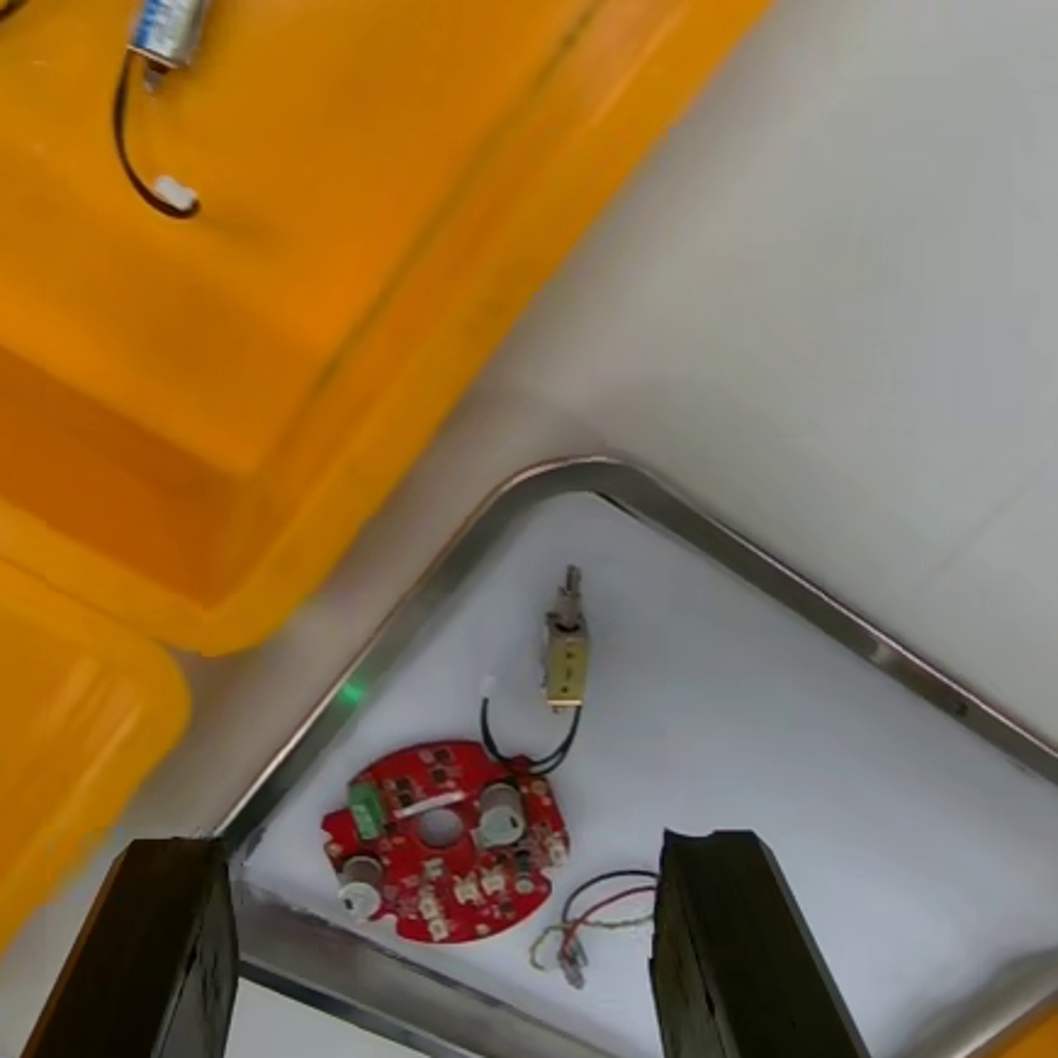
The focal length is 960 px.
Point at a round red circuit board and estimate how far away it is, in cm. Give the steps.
Pixel: (419, 830)
Edge pixels: (365, 872), (555, 804)
Apparent span = √((555 - 365)² + (872 - 804)²) = 202 px
True span ≈ 7.7 cm
Distance = focal length × true span / apparent span = 960 × 7.7 / 202 = 36.6 cm
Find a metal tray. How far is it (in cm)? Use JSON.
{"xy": [280, 949], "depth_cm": 37.5}
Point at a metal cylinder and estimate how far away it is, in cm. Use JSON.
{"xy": [363, 884], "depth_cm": 35.3}
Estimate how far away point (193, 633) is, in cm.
26.1
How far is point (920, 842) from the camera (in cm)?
39.6
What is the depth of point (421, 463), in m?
0.319
